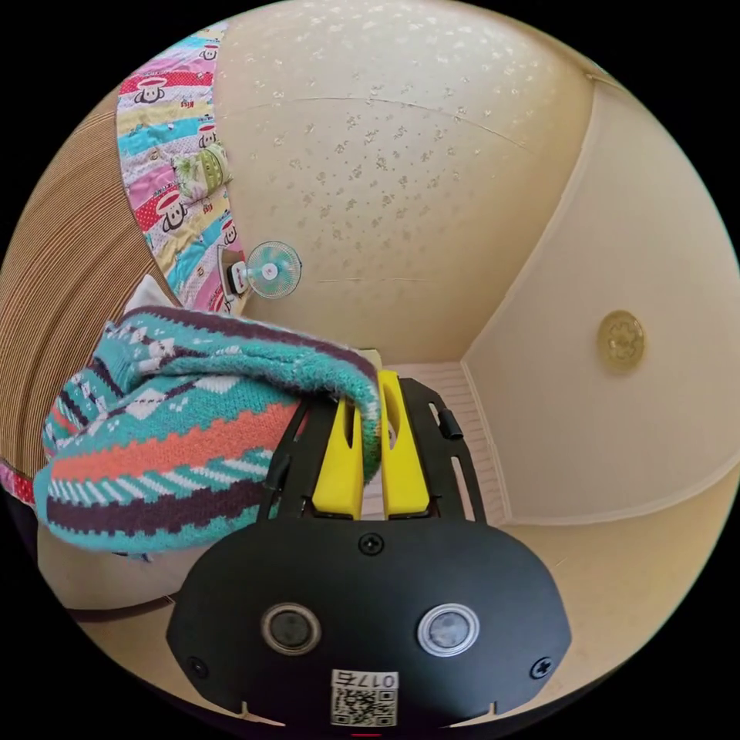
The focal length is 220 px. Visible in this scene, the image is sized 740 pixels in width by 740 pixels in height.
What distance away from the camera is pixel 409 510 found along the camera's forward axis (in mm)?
59

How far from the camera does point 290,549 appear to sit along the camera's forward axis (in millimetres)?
43

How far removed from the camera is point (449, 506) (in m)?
0.057

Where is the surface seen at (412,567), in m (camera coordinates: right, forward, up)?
(0.010, 0.040, -0.045)

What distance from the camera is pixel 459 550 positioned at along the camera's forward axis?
0.042 meters

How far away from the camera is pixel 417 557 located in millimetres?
42

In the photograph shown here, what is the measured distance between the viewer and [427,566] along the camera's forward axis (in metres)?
0.039

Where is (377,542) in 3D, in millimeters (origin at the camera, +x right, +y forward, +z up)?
(2, 46, -41)

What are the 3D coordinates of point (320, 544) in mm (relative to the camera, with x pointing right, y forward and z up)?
(-12, 44, -41)

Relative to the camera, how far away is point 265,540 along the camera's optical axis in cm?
4.4

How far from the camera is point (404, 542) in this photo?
0.147ft

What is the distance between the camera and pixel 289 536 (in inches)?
1.78
